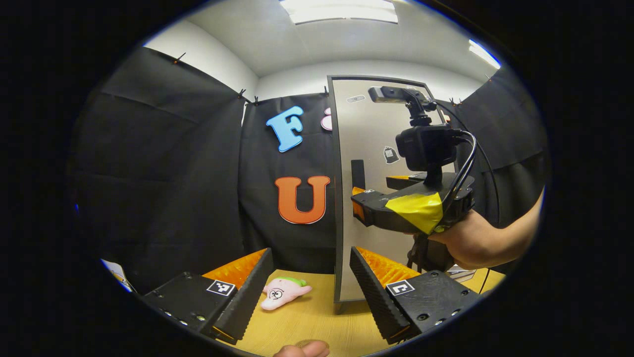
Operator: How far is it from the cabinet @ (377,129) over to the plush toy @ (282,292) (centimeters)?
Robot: Approx. 66.7 cm.
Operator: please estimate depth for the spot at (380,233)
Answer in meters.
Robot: Approx. 0.326 m.
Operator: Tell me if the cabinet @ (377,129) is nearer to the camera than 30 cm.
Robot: No.
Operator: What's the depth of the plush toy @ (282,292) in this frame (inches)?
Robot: Approx. 16.8 in.
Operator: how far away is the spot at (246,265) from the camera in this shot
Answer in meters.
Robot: Approx. 0.100 m.
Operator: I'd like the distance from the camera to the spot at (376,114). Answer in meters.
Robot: Approx. 0.367 m.
